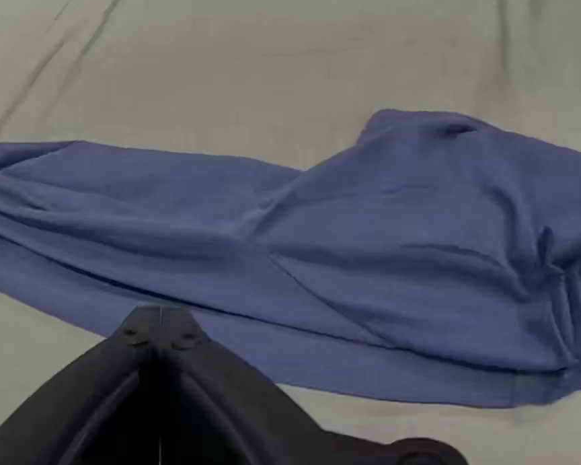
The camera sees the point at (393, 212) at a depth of 23.4cm.
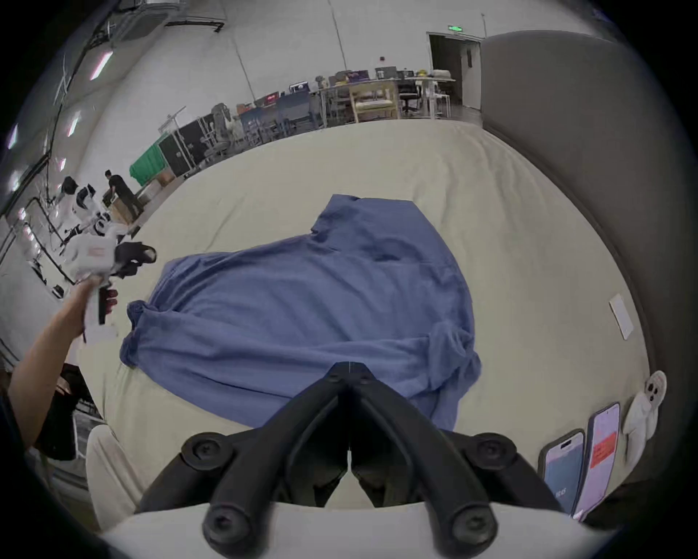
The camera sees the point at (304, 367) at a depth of 17.3cm.
